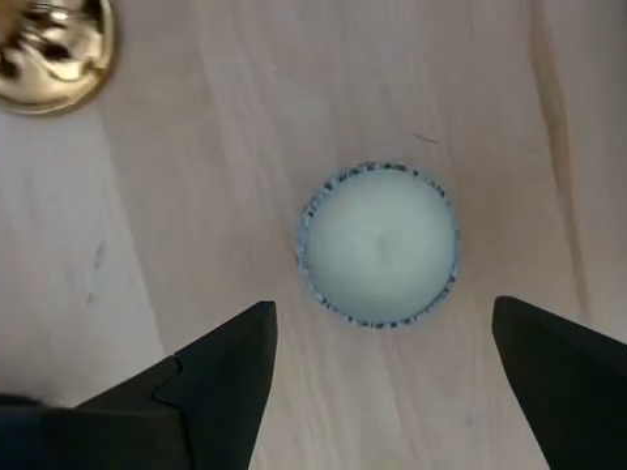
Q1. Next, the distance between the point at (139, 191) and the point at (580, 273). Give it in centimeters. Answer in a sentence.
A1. A straight line from the point at (139, 191) to the point at (580, 273) would be 20 cm long.

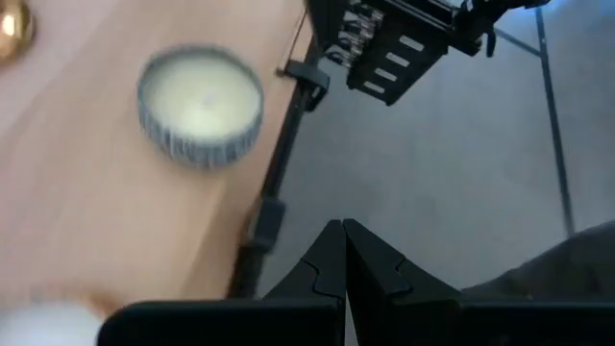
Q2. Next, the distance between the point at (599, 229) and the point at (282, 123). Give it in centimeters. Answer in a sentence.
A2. A straight line from the point at (599, 229) to the point at (282, 123) would be 73 cm long.

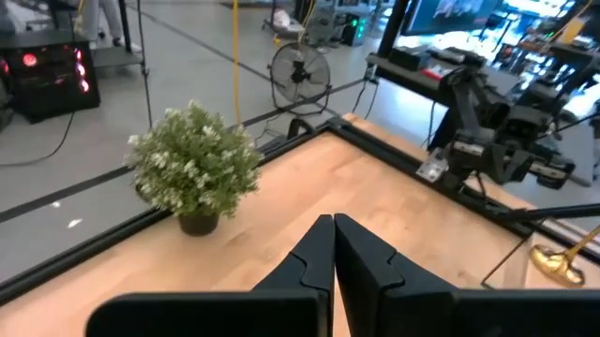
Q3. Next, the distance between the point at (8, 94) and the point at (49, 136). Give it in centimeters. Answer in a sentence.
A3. A straight line from the point at (8, 94) to the point at (49, 136) would be 41 cm long.

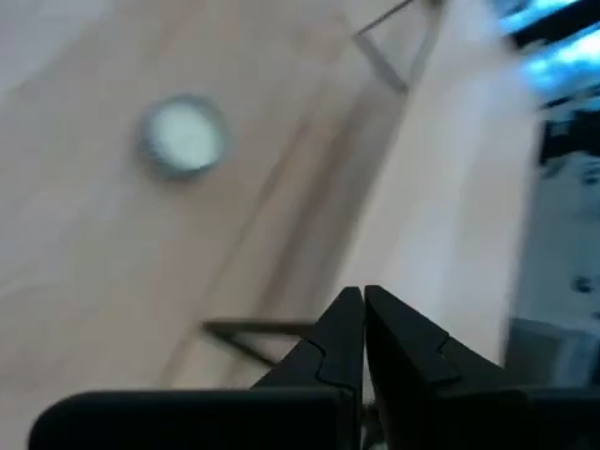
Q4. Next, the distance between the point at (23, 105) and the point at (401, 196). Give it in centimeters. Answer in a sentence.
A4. A straight line from the point at (23, 105) to the point at (401, 196) would be 26 cm long.

